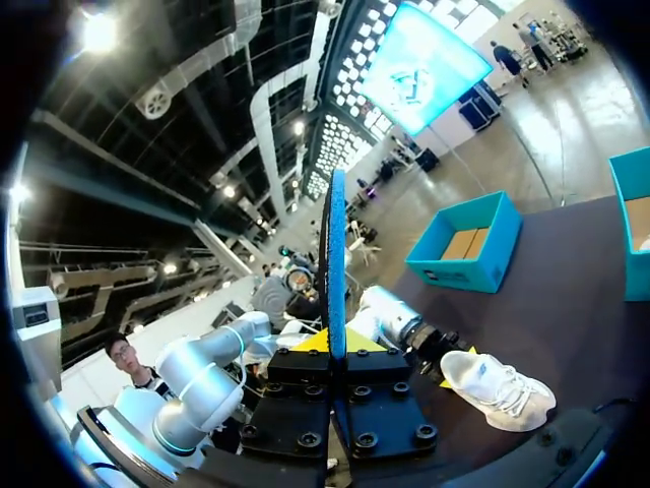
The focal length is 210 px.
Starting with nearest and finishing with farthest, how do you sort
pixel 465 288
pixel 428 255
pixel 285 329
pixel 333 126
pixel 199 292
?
pixel 465 288 < pixel 428 255 < pixel 285 329 < pixel 199 292 < pixel 333 126

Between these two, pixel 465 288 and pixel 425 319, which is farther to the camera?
pixel 425 319

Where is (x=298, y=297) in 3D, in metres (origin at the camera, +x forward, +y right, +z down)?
(2.725, -0.540, 0.618)

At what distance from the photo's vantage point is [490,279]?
47.0 centimetres

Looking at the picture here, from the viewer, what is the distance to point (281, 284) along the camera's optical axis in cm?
322.9

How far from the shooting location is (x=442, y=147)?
5.00 meters

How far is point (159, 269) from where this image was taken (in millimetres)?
5021

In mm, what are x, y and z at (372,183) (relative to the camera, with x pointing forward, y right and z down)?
(7138, 1144, -2314)

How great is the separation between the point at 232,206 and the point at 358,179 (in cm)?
462.6

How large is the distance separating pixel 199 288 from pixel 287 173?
5259 millimetres

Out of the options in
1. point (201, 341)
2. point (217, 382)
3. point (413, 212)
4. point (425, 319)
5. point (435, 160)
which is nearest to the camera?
point (217, 382)

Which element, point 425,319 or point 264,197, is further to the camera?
point 264,197

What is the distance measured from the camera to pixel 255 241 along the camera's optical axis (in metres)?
7.32

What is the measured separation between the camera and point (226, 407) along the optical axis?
0.27 m

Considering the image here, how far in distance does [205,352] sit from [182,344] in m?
0.06

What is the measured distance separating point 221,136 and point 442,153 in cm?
610.7

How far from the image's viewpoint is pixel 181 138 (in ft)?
10.97

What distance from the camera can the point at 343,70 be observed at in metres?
5.01

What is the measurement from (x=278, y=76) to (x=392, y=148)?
4448 mm

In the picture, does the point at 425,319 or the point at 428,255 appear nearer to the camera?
the point at 425,319

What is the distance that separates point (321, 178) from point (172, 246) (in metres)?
5.78

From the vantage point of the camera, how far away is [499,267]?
483 millimetres

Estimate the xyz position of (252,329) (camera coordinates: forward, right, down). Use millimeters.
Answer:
(613, -278, 255)
